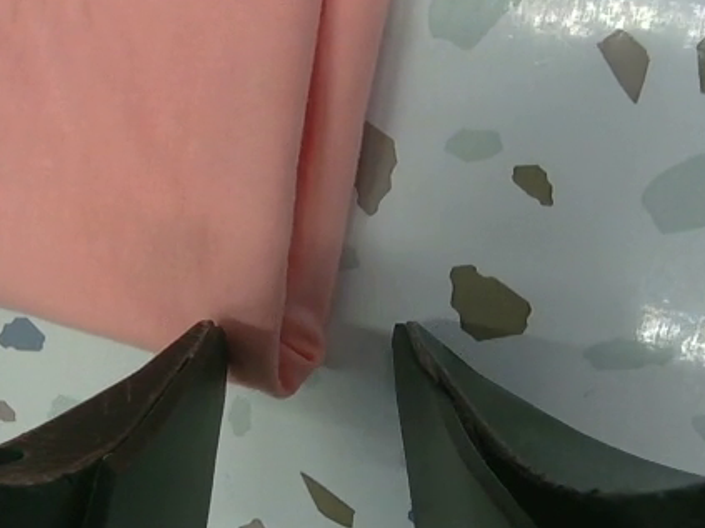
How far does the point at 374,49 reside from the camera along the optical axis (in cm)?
13.3

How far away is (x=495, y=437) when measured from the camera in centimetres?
8.3

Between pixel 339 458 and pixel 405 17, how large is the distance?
0.107m

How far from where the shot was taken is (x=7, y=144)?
154 millimetres

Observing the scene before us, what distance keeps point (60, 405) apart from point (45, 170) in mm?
81

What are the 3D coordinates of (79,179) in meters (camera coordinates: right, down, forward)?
(-0.064, -0.020, 0.150)

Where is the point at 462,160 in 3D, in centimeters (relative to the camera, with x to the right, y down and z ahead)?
(2.3, -2.2, 14.1)

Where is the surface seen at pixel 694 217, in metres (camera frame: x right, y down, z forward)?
(0.066, -0.009, 0.130)

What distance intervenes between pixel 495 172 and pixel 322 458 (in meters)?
0.085

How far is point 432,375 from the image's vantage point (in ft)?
0.359

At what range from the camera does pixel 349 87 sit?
13.4 centimetres

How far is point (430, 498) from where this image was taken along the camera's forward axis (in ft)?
0.349

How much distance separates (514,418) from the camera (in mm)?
91

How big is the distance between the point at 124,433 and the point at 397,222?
0.275ft

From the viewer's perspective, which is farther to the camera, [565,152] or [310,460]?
[310,460]

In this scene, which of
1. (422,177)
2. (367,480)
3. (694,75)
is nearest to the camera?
(694,75)

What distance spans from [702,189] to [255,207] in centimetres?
8.8

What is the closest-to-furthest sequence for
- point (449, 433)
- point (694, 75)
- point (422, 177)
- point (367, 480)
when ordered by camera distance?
point (449, 433) < point (694, 75) < point (422, 177) < point (367, 480)

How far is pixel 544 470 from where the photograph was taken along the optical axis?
0.225ft

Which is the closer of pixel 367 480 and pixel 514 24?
pixel 514 24

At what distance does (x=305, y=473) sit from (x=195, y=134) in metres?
0.093

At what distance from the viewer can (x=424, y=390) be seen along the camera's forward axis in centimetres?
11.0
